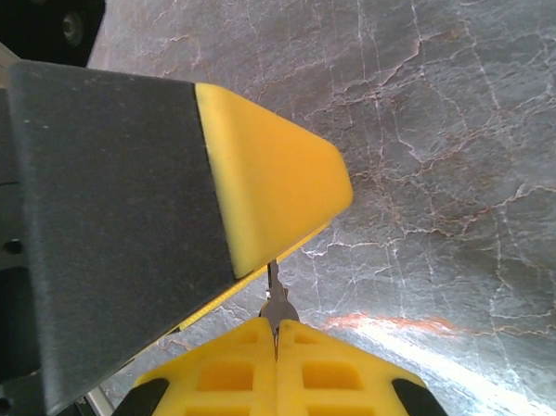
Along the viewing direction, how far away is the spot at (x=464, y=319)? Reply in plain English.
From where the picture was taken, the spot at (x=464, y=319) is about 11.4 cm away.
How far does the camera sit from the spot at (x=115, y=47)? Reply in plain English.
The camera is separated from the spot at (x=115, y=47) by 31.0 cm.
Q: distance between the spot at (x=406, y=220) and the spot at (x=115, y=47)? Reply in plain English.
Measured in 3D, the distance from the spot at (x=406, y=220) to the spot at (x=115, y=47) is 29.8 cm.
Which is nearer to us in this shot, the spot at (x=406, y=220) or the spot at (x=349, y=352)? Reply in plain English.
Comparing the spot at (x=406, y=220) and the spot at (x=349, y=352), the smaller distance from the camera belongs to the spot at (x=349, y=352).
Of the two, the spot at (x=447, y=102) and the spot at (x=273, y=394), which one is farther back? Reply in plain English.
As for the spot at (x=447, y=102) and the spot at (x=273, y=394), the farther away is the spot at (x=447, y=102).
